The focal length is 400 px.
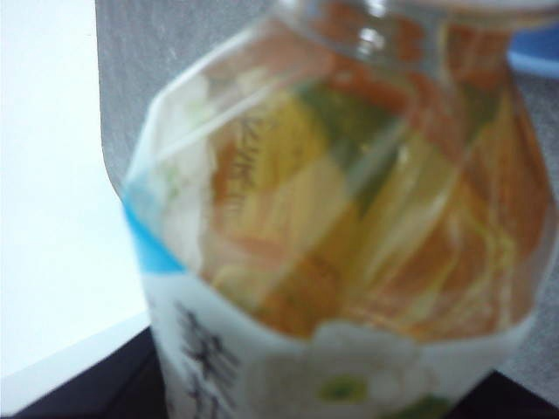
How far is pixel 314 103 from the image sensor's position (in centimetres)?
24.5

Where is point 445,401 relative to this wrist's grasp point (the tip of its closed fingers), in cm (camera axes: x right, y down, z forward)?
(2.7, 0.5, -5.2)

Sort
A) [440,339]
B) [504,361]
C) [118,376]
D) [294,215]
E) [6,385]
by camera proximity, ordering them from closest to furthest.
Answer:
[118,376] < [294,215] < [440,339] < [504,361] < [6,385]

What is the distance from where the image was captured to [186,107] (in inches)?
10.50

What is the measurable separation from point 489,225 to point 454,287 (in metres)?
0.04

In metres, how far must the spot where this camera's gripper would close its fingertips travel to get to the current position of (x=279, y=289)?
0.07

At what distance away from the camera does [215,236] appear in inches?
8.23

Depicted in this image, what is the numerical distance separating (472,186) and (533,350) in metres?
0.10

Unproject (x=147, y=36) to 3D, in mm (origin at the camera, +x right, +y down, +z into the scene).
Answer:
(-162, -203, 465)

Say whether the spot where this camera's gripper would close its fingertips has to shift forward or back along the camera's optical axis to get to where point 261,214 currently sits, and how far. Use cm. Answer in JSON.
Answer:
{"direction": "forward", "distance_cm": 8.7}

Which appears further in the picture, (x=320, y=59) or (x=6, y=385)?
(x=6, y=385)

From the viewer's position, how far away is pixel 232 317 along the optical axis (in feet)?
0.69

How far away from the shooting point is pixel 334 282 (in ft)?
0.66

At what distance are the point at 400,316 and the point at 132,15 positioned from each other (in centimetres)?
46.5

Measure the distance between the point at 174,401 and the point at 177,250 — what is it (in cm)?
12.0

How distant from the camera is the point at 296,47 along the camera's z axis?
27.0 cm

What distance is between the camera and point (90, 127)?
0.65 m

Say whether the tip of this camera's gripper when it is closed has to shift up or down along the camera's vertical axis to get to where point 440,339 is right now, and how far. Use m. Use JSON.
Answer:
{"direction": "down", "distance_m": 0.046}

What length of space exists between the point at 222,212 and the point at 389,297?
3.93 inches

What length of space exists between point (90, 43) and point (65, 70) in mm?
52

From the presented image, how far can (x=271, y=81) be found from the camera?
0.850ft

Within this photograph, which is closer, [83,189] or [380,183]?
[380,183]

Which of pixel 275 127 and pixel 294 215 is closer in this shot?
pixel 294 215

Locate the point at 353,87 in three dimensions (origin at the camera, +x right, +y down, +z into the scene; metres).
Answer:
(0.042, -0.077, 0.251)

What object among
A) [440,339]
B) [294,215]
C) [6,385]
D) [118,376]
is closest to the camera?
[118,376]

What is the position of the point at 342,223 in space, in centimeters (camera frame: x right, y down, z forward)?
(3.1, 0.7, 21.8)

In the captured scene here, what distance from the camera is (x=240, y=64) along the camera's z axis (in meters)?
0.28
